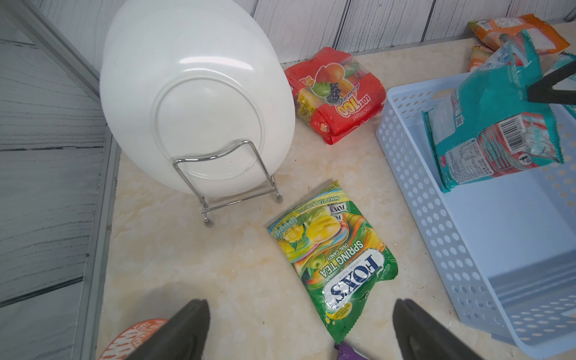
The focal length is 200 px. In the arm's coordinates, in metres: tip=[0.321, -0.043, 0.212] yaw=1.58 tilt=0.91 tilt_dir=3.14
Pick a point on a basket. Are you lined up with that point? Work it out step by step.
Basket: pixel (499, 228)
Where the gripper would land if lowered straight down: (292, 294)
Error right in the image ≈ 0.320 m
Error up in the image ≈ 0.086 m
Image right, in the arm's axes = (cos(yaw), sin(yaw)) = (cos(1.58), sin(1.58)) = (-0.009, 1.000)
Image up, in the arm's axes = (-sin(yaw), cos(yaw)) = (-1.000, -0.009)
Move = error right · image right + error up · image up = 0.320 · (-0.009, 1.000) + 0.086 · (-1.000, -0.009) = (-0.089, 0.319) m
New position = tip + move = (0.321, -0.043) + (-0.089, 0.319) = (0.232, 0.276) m
Distance to move = √((-0.089)² + 0.319²) = 0.331 m
Lined up (within 0.02 m)? 0.331 ≥ 0.02, so no
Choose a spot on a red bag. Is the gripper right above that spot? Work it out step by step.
Red bag: pixel (339, 94)
Where the gripper would land if lowered straight down: (292, 294)
Error right in the image ≈ 0.080 m
Error up in the image ≈ 0.291 m
Image right, in the arm's axes = (cos(yaw), sin(yaw)) = (cos(1.58), sin(1.58)) = (-0.009, 1.000)
Image up, in the arm's axes = (-sin(yaw), cos(yaw)) = (-1.000, -0.009)
Move = error right · image right + error up · image up = 0.080 · (-0.009, 1.000) + 0.291 · (-1.000, -0.009) = (-0.292, 0.077) m
New position = tip + move = (0.321, -0.043) + (-0.292, 0.077) = (0.029, 0.034) m
Distance to move = √((-0.292)² + 0.077²) = 0.302 m
Lined up (within 0.02 m)? 0.302 ≥ 0.02, so no
